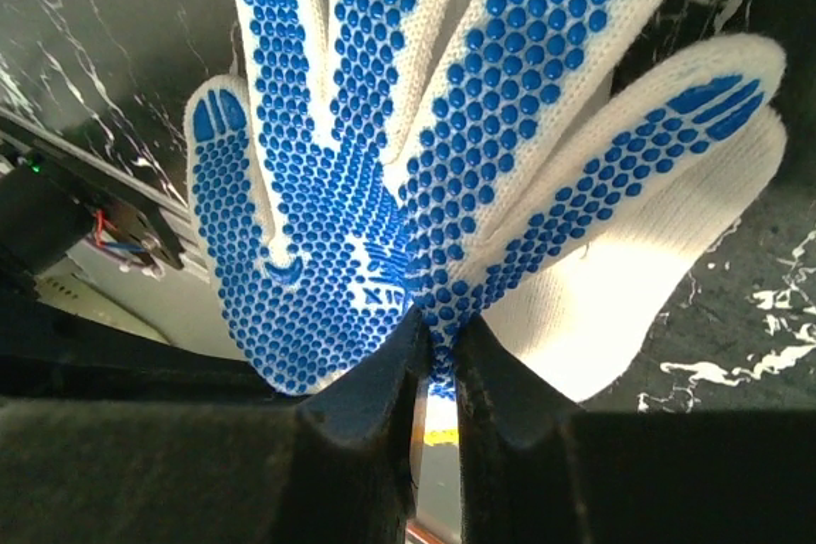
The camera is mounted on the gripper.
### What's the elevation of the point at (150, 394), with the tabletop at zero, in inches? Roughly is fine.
4 inches

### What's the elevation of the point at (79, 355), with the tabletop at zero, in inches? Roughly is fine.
4 inches

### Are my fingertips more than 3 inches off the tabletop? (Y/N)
N

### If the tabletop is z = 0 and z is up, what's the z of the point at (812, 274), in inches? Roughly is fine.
0 inches

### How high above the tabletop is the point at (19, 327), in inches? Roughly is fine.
4 inches

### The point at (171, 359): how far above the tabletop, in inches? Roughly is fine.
3 inches

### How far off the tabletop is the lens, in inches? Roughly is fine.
4 inches

